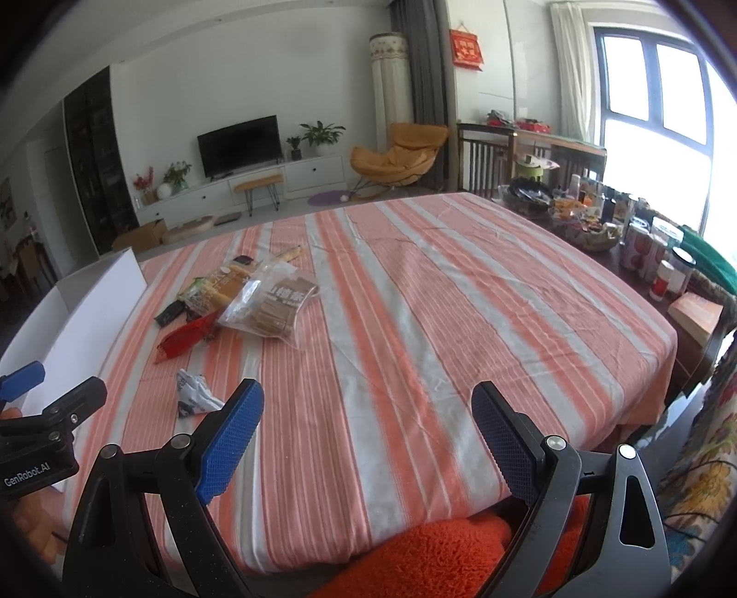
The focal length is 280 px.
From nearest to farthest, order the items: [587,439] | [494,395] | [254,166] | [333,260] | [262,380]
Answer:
1. [494,395]
2. [587,439]
3. [262,380]
4. [333,260]
5. [254,166]

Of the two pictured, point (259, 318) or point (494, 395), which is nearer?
point (494, 395)

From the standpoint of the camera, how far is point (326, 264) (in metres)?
0.481

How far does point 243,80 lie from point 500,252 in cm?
308.2

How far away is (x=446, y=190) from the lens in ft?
8.305

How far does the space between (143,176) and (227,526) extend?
3497 millimetres

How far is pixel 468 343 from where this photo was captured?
12.04 inches

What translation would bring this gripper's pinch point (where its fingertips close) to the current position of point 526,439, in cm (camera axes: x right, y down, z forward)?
(4.8, 0.4, -6.0)

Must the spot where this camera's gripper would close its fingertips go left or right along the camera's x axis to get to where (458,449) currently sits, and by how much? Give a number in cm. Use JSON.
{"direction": "right", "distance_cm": 7.7}

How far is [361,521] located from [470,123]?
2.578m

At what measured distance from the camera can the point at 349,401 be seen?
0.260 metres

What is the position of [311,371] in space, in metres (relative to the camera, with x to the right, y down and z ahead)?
(-0.057, 0.072, 0.294)

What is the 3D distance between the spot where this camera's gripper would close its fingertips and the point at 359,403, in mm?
141

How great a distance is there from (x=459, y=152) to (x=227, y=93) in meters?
2.408

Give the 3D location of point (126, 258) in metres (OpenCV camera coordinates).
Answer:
(-0.488, -0.094, 0.424)

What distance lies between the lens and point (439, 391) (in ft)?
0.851

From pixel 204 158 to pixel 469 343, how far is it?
315.3 cm

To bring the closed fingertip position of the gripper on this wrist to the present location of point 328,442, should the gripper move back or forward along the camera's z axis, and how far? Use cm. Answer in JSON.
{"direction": "forward", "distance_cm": 9.7}

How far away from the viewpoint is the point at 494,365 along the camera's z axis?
27.5 cm

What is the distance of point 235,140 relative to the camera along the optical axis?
2354mm

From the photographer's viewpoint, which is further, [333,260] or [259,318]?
[333,260]

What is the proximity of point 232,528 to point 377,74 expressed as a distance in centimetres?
321.1

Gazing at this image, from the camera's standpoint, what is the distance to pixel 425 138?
218.4cm

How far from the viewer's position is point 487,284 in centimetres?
39.4

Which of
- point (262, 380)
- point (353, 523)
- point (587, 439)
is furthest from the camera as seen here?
point (262, 380)

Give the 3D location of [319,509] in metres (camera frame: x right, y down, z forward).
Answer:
(-0.035, 0.158, 0.176)

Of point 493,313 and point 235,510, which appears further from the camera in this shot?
point 493,313
